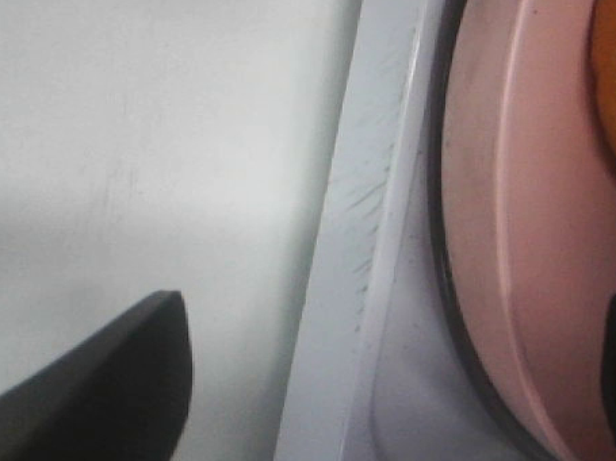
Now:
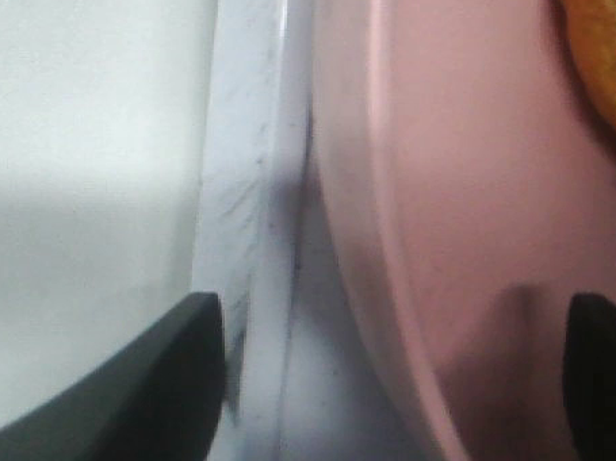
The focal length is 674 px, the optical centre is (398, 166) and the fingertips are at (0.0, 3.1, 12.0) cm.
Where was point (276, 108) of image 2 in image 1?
[401, 135]
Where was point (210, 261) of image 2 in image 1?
[335, 240]
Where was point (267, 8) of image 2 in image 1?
[400, 65]
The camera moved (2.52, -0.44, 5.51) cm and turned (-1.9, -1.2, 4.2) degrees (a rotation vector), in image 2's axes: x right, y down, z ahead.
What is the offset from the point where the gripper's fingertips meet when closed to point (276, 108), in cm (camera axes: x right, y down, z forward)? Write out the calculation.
Match in image 1: (401, 135)
Lens distortion: small
Corrected for the turn = (401, 135) rotated by (1.9, 1.2, -4.2) degrees = (412, 112)
Parallax in x = 412 - 276 = 136 px
Pixels from centre = 412 - 398 = 14 px
Depth = (focal length * move right - pixels from centre * move ahead) / parallax = (674 * 2.52 - 14 * 5.51) / 136 = (1698.48 - 77.14) / 136 = 1621.34 / 136 = 11.9 cm
Right of the camera = (x - centre x) * depth / focal length = (276 - 398) * 11.9 / 674 = -2.2 cm
Down from the camera = (y - centre y) * depth / focal length = (108 - 166) * 11.9 / 674 = -1.0 cm
Offset = (right, down, depth) - fingertips = (-2.2, -1.0, 11.9) - (0.0, 3.1, 12.0) = (-2.2, -4.1, -0.1) cm
Would the fingertips close on that exact spot? no
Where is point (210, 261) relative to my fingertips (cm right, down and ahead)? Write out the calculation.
Match in image 1: (335, 240)
Lens distortion: small
Corrected for the turn = (335, 240) rotated by (1.9, 1.2, -4.2) degrees = (354, 221)
Parallax in x = 354 - 210 = 144 px
Pixels from centre = 354 - 398 = -44 px
Depth = (focal length * move right - pixels from centre * move ahead) / parallax = (674 * 2.52 - (-44) * 5.51) / 144 = (1698.48 - (-242.44)) / 144 = 1940.92 / 144 = 13.5 cm
Right of the camera = (x - centre x) * depth / focal length = (210 - 398) * 13.5 / 674 = -3.8 cm
Down from the camera = (y - centre y) * depth / focal length = (261 - 166) * 13.5 / 674 = 1.9 cm
Offset = (right, down, depth) - fingertips = (-3.8, 1.9, 13.5) - (0.0, 3.1, 12.0) = (-3.8, -1.2, 1.5) cm
Would the fingertips close on that exact spot? no
